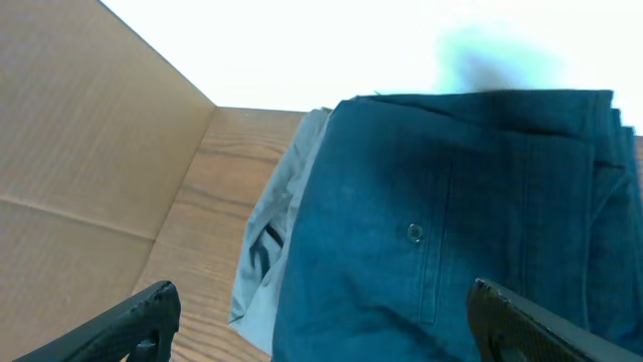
Input: Along the gripper's pointing direction, would the navy cloth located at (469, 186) lie beyond a 20 cm advance? (Y/N)
Output: N
Input: Identify whether the navy cloth is left or right of the gripper in the image.
Output: Hmm, right.
Input: If the gripper moves 30 cm in the direction it points, is it still short of the button, or not? (Y/N)
Output: N
